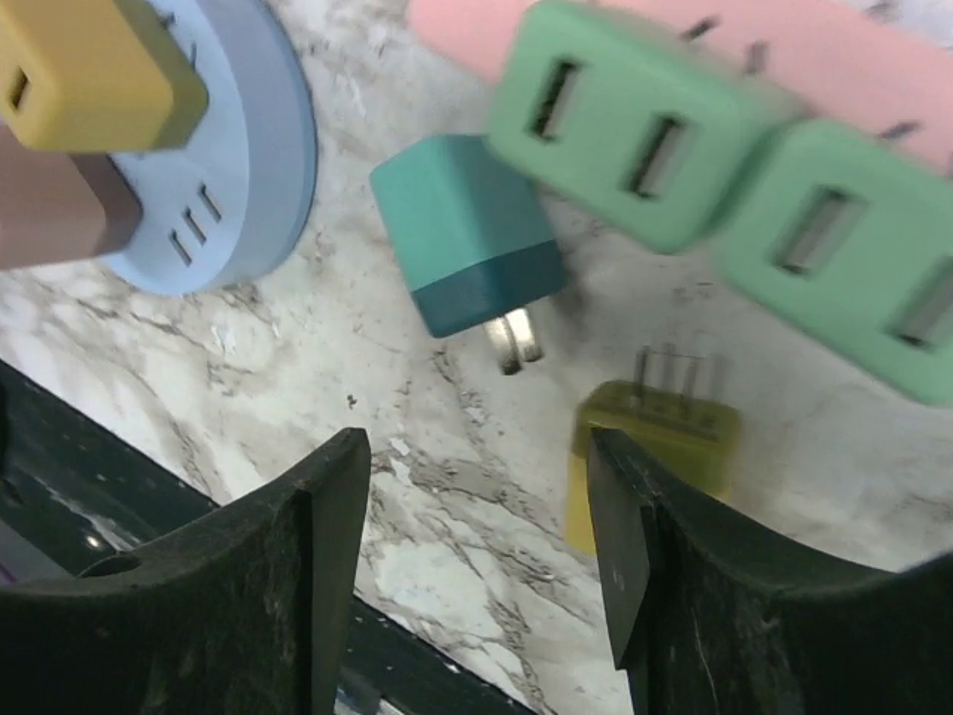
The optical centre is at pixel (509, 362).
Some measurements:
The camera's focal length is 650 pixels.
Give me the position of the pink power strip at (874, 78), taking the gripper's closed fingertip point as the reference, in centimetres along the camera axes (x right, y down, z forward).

(7.3, -6.9, -3.4)

